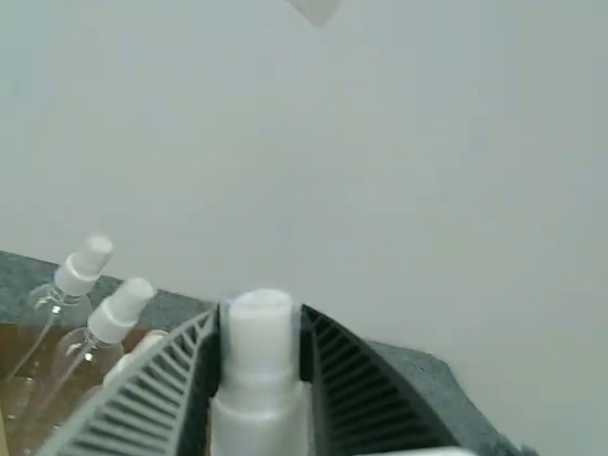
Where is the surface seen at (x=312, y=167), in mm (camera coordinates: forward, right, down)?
(627, 10, -75)

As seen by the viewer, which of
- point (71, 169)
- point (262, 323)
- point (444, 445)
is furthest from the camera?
point (71, 169)

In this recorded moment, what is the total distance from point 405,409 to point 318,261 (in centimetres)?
61.4

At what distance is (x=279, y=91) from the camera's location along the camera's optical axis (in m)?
0.564

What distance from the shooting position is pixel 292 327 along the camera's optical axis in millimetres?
122

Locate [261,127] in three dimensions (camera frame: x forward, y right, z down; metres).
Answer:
(0.574, -0.049, -0.116)

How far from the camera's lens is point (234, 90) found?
21.59 inches

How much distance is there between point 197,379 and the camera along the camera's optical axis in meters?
0.102

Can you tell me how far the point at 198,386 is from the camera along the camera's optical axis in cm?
10.1

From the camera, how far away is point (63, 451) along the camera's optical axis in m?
0.076

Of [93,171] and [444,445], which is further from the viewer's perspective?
[93,171]

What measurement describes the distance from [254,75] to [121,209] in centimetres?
21.8

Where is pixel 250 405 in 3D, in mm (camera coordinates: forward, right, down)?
(124, -14, 45)

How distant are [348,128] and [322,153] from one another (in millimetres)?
44

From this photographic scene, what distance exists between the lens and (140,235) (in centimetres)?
60.0

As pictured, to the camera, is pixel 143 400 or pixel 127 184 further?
pixel 127 184

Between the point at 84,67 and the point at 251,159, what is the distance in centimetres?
19.8

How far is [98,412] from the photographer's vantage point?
0.085 m

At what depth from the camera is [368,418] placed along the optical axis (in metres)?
0.088

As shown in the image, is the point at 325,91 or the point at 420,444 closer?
the point at 420,444

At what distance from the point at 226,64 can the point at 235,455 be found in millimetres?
472

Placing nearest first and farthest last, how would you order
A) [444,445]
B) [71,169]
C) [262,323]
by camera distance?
[444,445] → [262,323] → [71,169]

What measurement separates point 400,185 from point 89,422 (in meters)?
0.619
